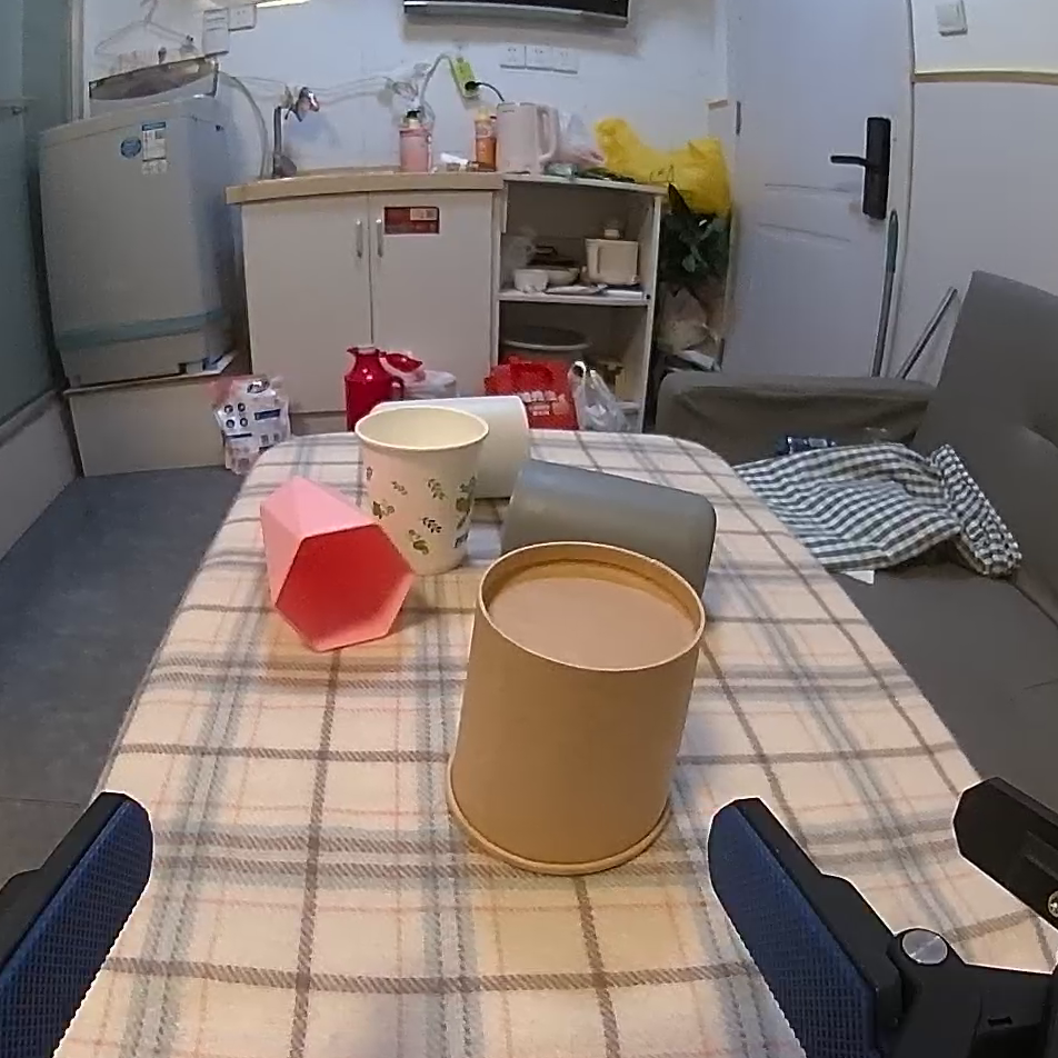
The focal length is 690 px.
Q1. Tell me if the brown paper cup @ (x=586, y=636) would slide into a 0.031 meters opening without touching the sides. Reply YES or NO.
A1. NO

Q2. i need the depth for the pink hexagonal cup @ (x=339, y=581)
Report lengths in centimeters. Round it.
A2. 32

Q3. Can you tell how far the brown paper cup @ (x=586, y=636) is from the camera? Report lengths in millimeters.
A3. 209

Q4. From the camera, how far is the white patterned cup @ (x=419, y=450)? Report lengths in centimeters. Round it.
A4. 34

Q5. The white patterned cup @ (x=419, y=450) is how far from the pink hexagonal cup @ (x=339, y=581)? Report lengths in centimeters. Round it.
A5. 8

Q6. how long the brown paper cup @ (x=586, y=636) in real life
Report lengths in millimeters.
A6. 119

